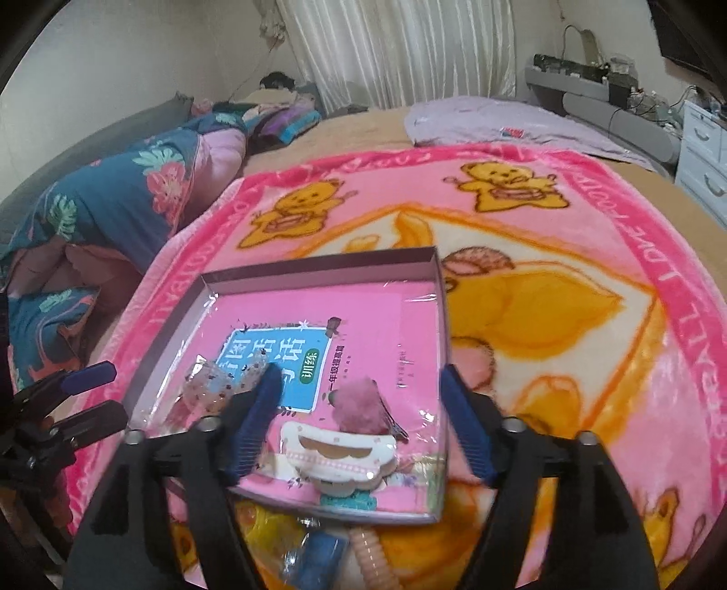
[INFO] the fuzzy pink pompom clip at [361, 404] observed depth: 0.16 m
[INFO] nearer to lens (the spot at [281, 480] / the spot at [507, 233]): The spot at [281, 480]
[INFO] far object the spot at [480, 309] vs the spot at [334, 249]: The spot at [334, 249]
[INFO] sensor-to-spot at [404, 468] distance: 0.16 m
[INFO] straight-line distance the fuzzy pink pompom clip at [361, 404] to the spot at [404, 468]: 0.05 m
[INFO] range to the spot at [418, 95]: 1.97 m
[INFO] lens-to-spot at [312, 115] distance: 1.27 m
